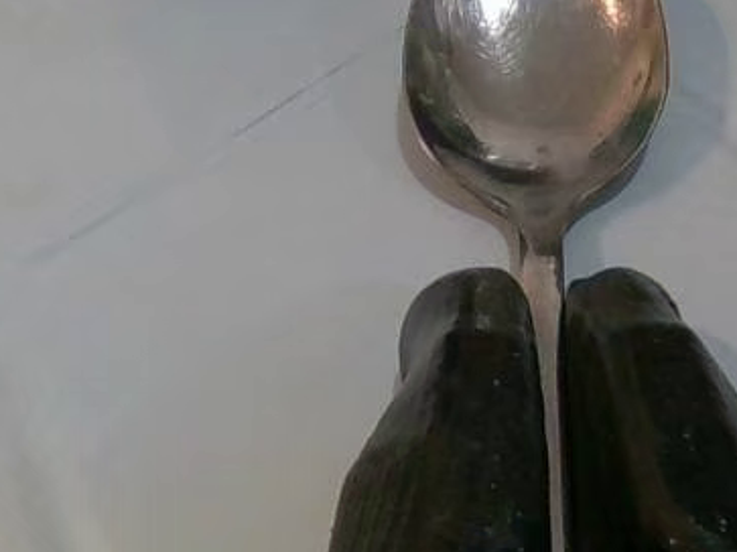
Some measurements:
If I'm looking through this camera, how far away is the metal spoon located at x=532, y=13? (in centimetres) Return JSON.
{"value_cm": 12.1}
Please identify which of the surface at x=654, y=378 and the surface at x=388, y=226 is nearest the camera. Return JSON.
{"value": "surface at x=654, y=378"}
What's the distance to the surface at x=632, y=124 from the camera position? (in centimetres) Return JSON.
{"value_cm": 11.8}
